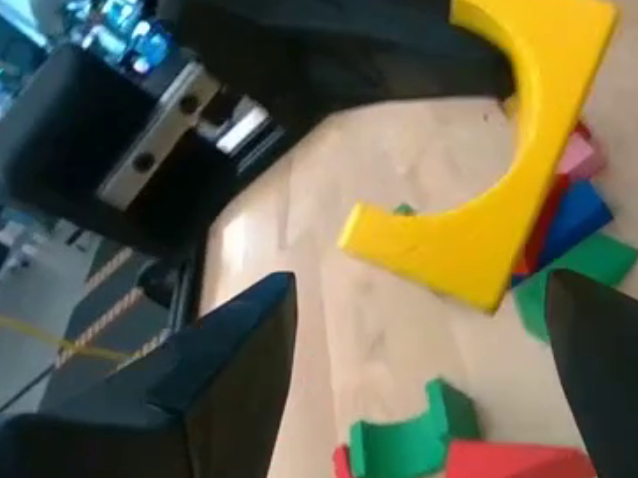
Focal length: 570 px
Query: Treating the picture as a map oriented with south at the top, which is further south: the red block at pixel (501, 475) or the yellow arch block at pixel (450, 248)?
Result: the yellow arch block
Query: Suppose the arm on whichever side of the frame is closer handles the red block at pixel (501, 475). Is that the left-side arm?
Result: no
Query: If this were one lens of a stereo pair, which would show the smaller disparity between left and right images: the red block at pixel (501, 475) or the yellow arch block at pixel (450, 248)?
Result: the red block
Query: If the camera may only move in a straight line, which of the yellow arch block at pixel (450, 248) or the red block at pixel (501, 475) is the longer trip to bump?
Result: the red block
